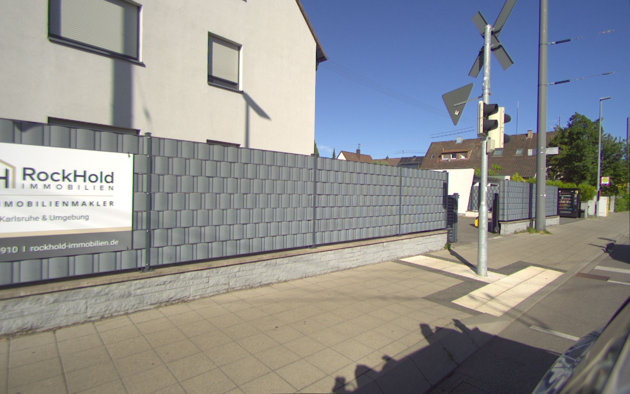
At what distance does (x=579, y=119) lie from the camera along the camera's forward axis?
3315cm

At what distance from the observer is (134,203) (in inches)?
139

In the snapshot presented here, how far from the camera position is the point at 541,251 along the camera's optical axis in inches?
334

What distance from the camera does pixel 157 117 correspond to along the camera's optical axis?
820 cm

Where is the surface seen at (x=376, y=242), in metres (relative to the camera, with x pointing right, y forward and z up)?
(1.28, 6.33, -0.92)

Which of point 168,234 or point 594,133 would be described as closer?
point 168,234

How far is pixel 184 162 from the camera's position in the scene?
12.8 feet

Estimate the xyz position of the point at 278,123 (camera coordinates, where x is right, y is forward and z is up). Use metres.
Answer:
(-1.10, 11.08, 2.27)

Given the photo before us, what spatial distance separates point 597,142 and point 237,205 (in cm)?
4083

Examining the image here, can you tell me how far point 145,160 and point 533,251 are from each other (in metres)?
9.28

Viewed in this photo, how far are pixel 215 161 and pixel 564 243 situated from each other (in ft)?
35.4

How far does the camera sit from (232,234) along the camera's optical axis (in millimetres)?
4289

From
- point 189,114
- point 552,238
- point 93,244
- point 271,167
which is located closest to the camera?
point 93,244

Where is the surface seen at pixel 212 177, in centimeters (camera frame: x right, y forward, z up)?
(-125, 415, 20)

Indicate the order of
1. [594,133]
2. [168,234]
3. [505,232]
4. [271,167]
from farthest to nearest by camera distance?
[594,133] → [505,232] → [271,167] → [168,234]

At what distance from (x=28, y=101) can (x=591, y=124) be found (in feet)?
140

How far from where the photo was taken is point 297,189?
5.06 metres

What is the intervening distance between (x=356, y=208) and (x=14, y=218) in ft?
15.3

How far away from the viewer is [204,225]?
4.08 meters

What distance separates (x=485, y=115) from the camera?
5762mm

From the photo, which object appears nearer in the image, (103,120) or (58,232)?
(58,232)

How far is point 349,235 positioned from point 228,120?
18.6ft
